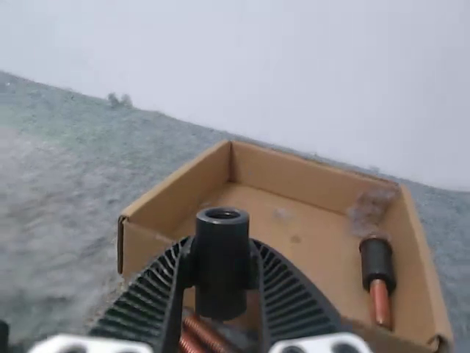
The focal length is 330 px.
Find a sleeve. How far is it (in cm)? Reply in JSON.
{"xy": [220, 283], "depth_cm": 11.4}
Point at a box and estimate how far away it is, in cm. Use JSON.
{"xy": [316, 184], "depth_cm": 31.4}
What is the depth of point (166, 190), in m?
0.212
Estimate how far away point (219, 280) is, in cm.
11.3
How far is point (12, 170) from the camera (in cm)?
28.0
